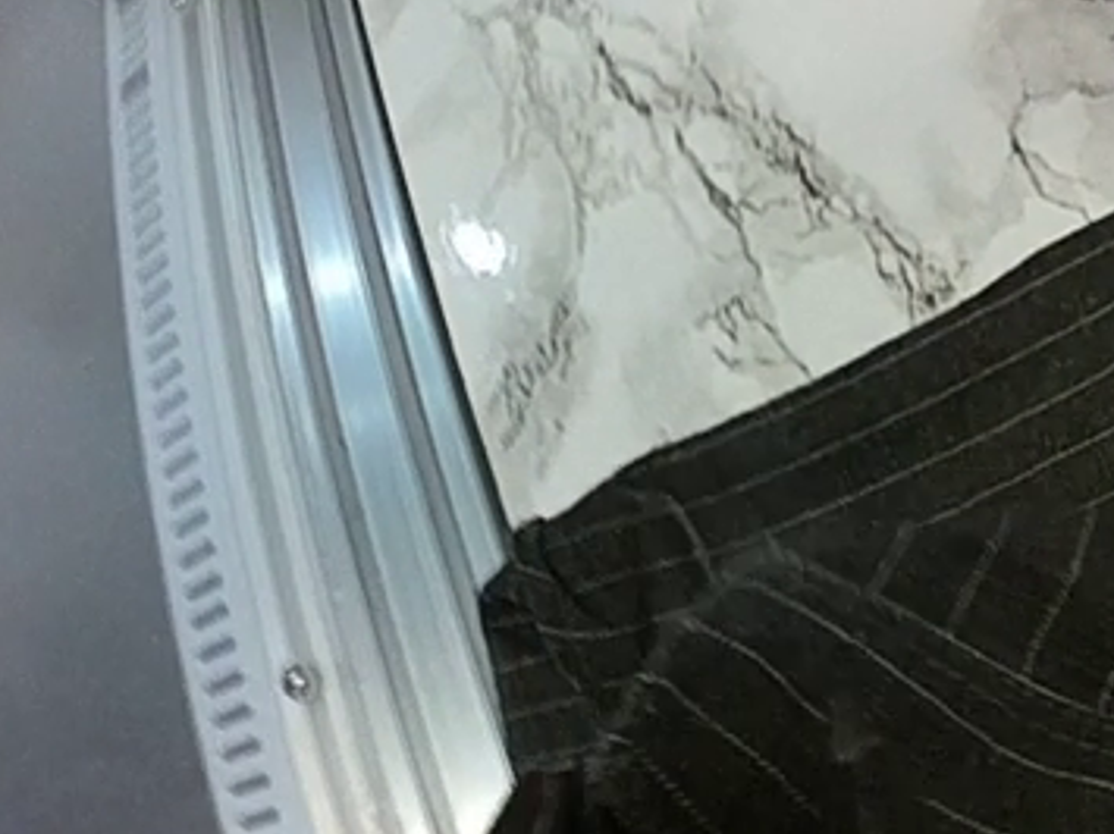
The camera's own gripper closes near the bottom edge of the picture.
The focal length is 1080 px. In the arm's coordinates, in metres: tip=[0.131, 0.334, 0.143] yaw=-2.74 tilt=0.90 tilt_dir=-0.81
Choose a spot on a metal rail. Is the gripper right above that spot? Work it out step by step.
Metal rail: pixel (324, 550)
Going straight down, the gripper lands at: (926, 722)
Error right in the picture ≈ -0.168 m
Error up in the picture ≈ 0.044 m
Picture right, in the arm's axes = (cos(yaw), sin(yaw)) = (cos(-2.74), sin(-2.74)) = (-0.920, -0.391)
Picture up, in the arm's axes = (-sin(yaw), cos(yaw)) = (0.391, -0.920)
Move = error right × picture right + error up × picture up = -0.168 × (-0.920, -0.391) + 0.044 × (0.391, -0.920) = (0.172, 0.025) m
Goal = tip + move = (0.131, 0.334) + (0.172, 0.025) = (0.303, 0.359) m
Length of the move = √(0.172² + 0.025²) = 0.174 m
Lined up (within 0.02 m)? 0.174 ≥ 0.02, so no
